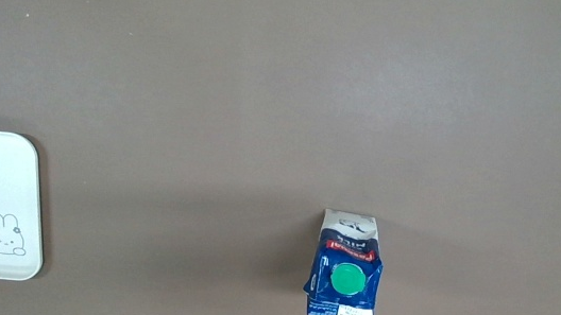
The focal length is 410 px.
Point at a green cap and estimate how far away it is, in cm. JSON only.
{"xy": [347, 277], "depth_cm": 41.8}
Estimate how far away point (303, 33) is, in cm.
56.1
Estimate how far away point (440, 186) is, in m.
0.606
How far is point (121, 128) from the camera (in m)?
0.587
